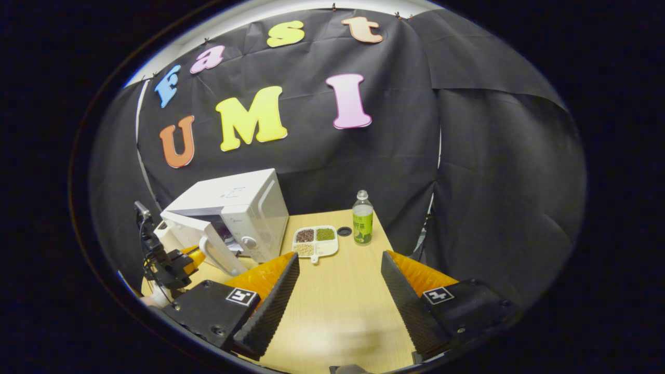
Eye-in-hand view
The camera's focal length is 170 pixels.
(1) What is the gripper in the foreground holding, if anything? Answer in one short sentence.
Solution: The gripper is open and isn't holding anything.
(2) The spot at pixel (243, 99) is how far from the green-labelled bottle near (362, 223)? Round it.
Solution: 0.80 m
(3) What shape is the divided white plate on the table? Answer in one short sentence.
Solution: It is roughly square with rounded corners.
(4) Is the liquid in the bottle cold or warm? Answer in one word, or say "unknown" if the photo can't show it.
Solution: Unknown
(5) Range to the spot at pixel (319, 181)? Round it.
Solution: 0.78 m
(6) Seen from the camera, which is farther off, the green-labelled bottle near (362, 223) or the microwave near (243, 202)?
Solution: The green-labelled bottle
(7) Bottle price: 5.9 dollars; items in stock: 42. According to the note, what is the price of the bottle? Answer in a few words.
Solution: 5.9 dollars
